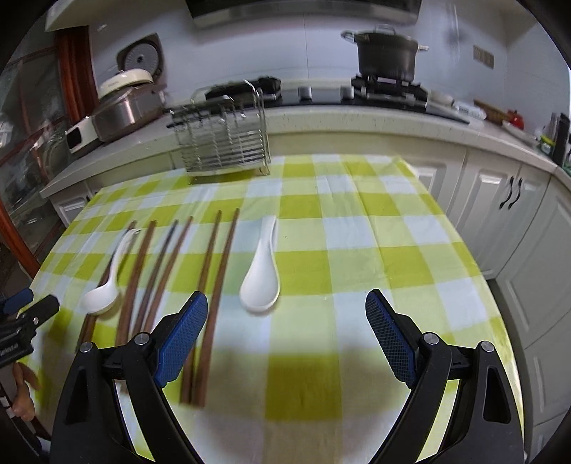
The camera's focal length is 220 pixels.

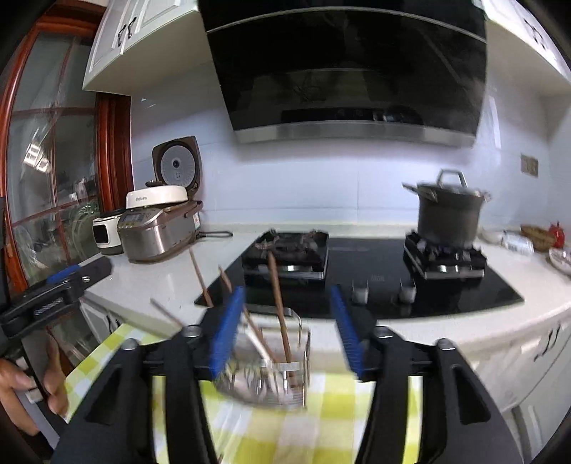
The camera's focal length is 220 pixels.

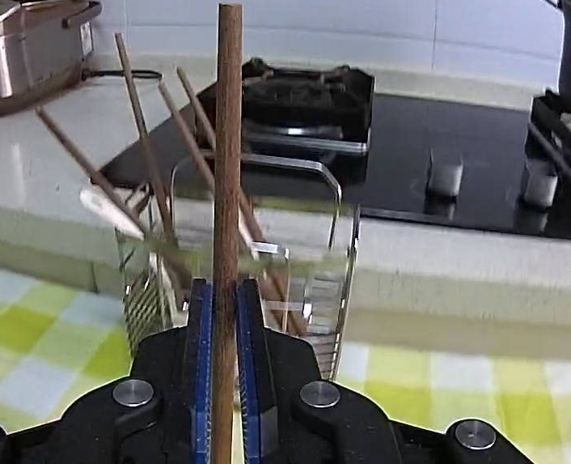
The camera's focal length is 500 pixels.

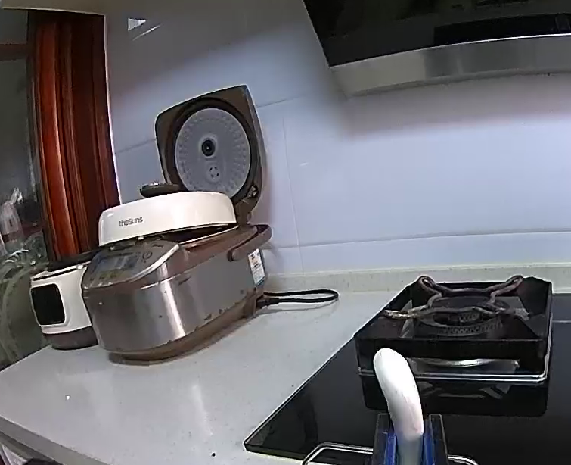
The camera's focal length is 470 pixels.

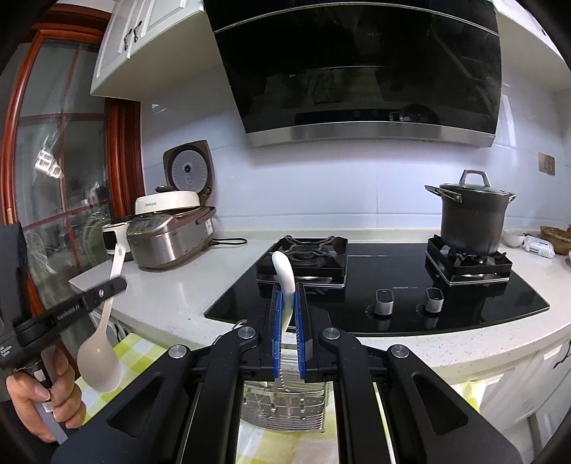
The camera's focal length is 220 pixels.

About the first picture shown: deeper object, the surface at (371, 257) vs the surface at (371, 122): the surface at (371, 122)
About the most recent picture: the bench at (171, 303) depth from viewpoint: 46.4 centimeters
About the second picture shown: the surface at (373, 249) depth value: 66.5 centimeters
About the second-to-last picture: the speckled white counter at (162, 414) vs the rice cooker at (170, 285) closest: the speckled white counter
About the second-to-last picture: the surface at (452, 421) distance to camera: 38.1 centimeters
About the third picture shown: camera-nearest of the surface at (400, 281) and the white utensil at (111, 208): the white utensil at (111, 208)
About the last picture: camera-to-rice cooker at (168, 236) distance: 63.1 centimeters
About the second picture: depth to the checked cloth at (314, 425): 25.5 centimeters
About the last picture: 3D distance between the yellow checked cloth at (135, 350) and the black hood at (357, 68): 96.6 centimeters
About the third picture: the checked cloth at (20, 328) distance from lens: 41.9 centimeters
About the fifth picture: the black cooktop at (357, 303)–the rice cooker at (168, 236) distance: 58.1 centimeters
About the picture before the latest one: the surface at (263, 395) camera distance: 53.3 centimeters
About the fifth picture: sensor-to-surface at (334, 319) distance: 37.4 centimeters
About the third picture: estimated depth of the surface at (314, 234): 36.4 centimeters
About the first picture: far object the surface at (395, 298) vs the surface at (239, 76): the surface at (239, 76)
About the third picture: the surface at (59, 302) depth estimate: 46.1 centimeters
